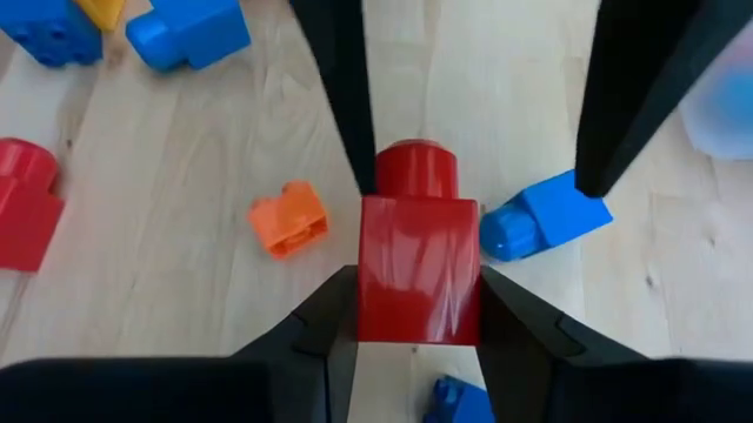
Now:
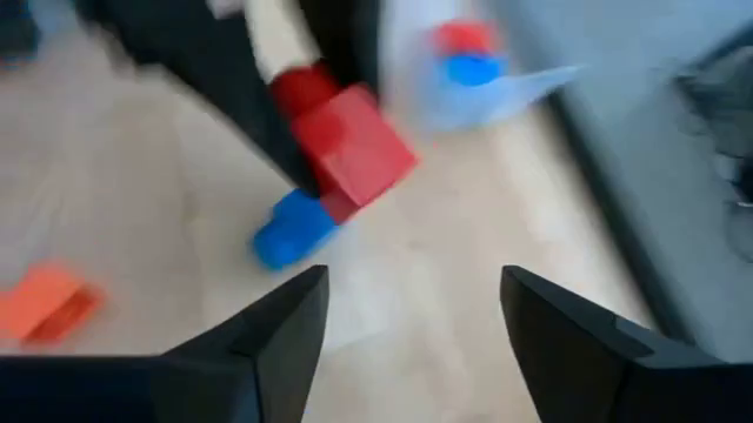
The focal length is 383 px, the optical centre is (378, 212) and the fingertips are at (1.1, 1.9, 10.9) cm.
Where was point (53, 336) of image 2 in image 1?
[284, 252]
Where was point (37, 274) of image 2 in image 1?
[297, 190]
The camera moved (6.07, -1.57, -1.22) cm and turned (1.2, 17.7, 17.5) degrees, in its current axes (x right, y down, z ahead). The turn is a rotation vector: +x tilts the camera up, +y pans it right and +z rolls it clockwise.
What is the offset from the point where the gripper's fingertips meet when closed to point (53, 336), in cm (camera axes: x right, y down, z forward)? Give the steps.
Match in image 1: (284, 252)
Lens distortion: small
With the camera's turn undone = (284, 252) rotated by (-1.2, -17.7, -17.5) degrees = (166, 316)
Parallax in x = 166 − 53 = 113 px
Pixels from centre = 166 − 378 = -212 px
Depth = (focal length × move right − pixels from centre × move ahead) ÷ parallax = (383 × 6.07 − (-212) × (-1.22)) ÷ 113 = (2324.81 − 258.64) ÷ 113 = 2066.17 ÷ 113 = 18.3 cm
Right of the camera ≈ -15.8 cm
Down from the camera ≈ 6.0 cm
From the fingertips = (right, down, depth) − fingertips = (-15.8, 6.0, 18.3) − (1.1, 1.9, 10.9) = (-16.9, 4.1, 7.4) cm
If I closed now, would that point be between the fingertips? no
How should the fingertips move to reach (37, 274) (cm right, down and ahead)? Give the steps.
Match in image 1: (297, 190)
Lens distortion: small
With the camera's turn undone = (297, 190) rotated by (-1.2, -17.7, -17.5) degrees = (160, 244)
Parallax in x = 160 − 37 = 123 px
Pixels from centre = 160 − 378 = -218 px
Depth = (focal length × move right − pixels from centre × move ahead) ÷ parallax = (383 × 6.07 − (-218) × (-1.22)) ÷ 123 = (2324.81 − 265.96) ÷ 123 = 2058.85 ÷ 123 = 16.7 cm
Right of the camera ≈ -15.1 cm
Down from the camera ≈ 2.7 cm
From the fingertips = (right, down, depth) − fingertips = (-15.1, 2.7, 16.7) − (1.1, 1.9, 10.9) = (-16.2, 0.8, 5.8) cm
If I closed now, would that point be between the fingertips? no
